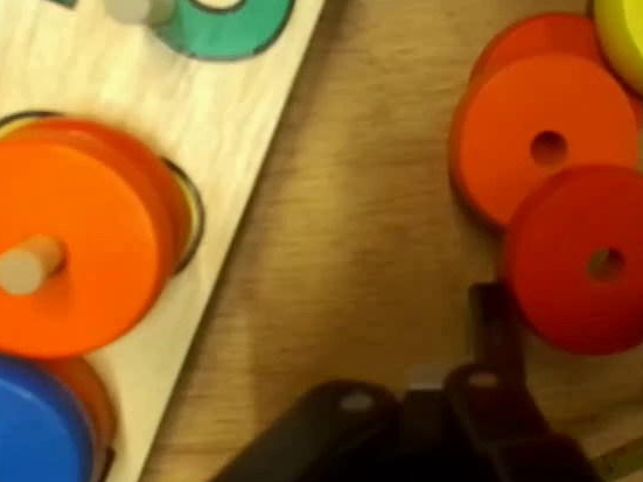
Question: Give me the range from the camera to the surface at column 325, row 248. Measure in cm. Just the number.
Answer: 18.4

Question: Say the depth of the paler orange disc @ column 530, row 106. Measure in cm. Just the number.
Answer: 15.8

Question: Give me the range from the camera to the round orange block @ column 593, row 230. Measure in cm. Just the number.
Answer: 15.2

